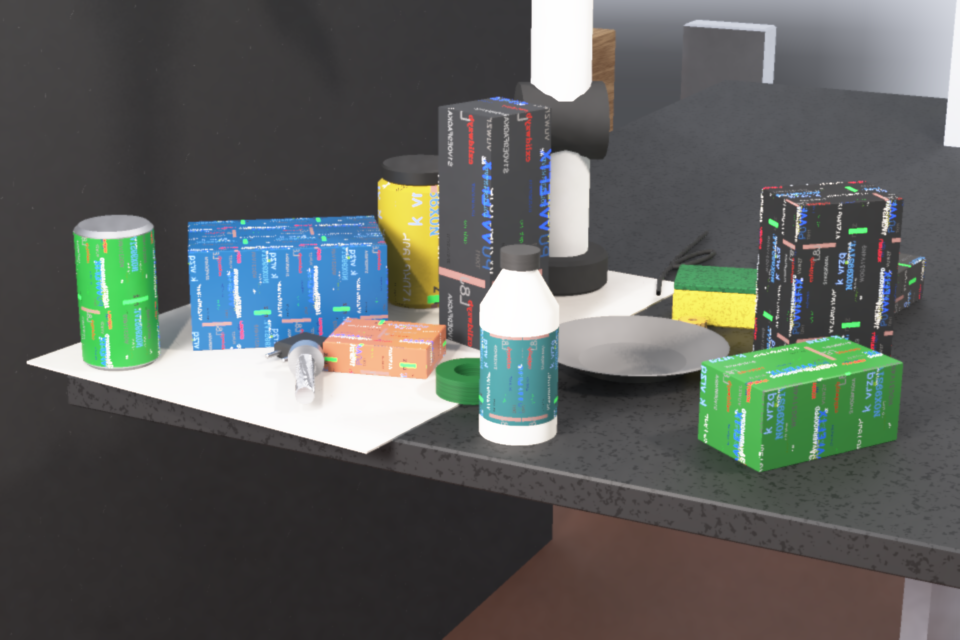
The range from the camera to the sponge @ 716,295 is 5.1 ft.
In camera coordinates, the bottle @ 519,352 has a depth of 4.1 ft.
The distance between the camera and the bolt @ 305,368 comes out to 4.5 ft.
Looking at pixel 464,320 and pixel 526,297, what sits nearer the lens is pixel 526,297.
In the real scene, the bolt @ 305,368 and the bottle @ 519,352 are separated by 0.7 ft, point to point.
